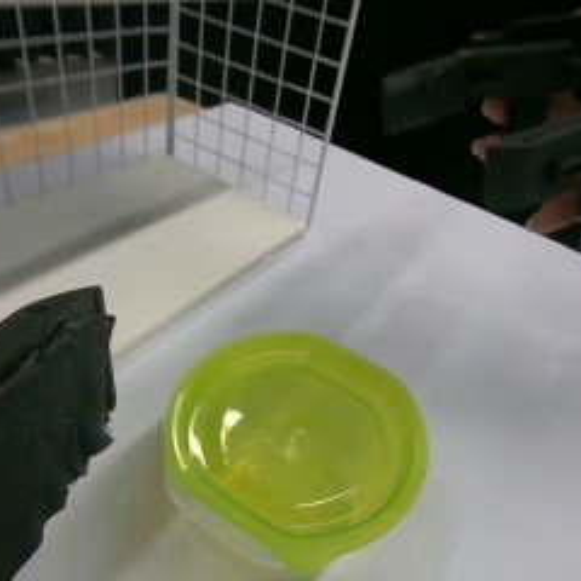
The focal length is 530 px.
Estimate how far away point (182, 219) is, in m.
0.394
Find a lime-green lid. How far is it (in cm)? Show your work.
Location: (296, 434)
Edge pixels: (196, 365), (400, 516)
Span in the image = √((400 − 196)² + (516 − 365)²) = 254 px
Real span ≈ 9.9 cm
Depth = focal length × real span ÷ span in the image = 530 × 9.9 ÷ 254 = 20.7 cm
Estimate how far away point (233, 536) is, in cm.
17.7
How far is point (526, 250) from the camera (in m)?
0.503
